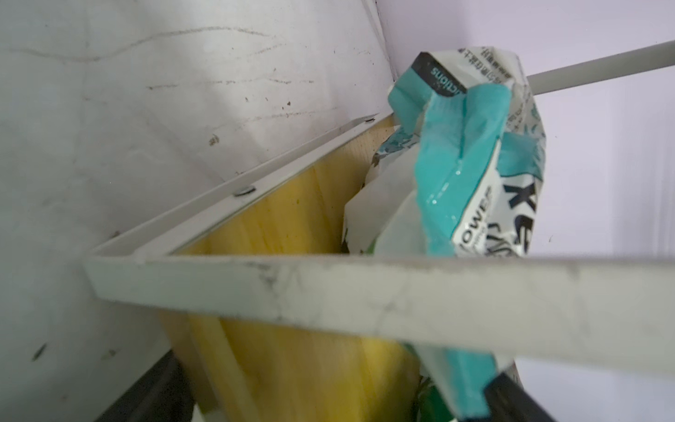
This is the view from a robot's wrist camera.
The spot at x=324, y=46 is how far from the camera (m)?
Somewhere near 0.222 m.

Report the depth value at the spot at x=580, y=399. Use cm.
It's 48.2 cm away.

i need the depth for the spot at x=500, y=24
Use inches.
Looks like 11.8 in.

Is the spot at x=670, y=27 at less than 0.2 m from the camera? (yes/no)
No.

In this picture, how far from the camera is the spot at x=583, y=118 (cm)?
Looks like 31.1 cm.

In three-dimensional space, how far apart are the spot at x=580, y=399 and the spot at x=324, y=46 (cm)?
Best guess: 57.8 cm.

